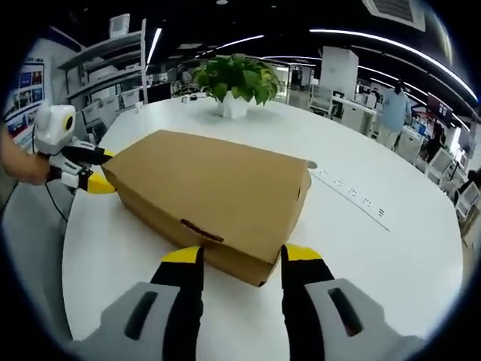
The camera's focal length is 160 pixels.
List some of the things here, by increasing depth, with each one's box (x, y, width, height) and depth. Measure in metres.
green potted plant: [193, 54, 87, 64], 0.530 m
white storage bin: [121, 89, 19, 19], 1.636 m
white office chair: [309, 84, 23, 33], 2.610 m

